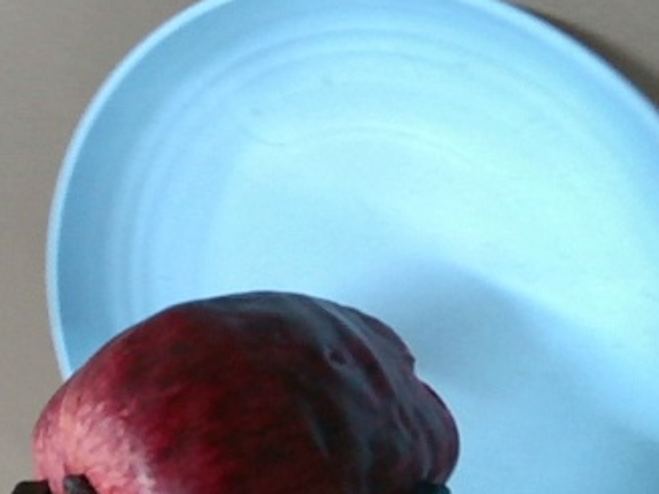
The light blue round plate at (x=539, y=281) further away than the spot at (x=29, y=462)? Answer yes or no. No
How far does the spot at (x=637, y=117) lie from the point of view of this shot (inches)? Maybe 6.5 in.
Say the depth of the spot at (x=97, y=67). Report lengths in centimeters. 24.4 cm or so.
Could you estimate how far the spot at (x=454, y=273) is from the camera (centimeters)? I'd say 20.5 cm.
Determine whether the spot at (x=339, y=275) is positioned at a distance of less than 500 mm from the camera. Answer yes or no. Yes
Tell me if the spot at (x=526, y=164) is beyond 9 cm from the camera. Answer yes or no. Yes
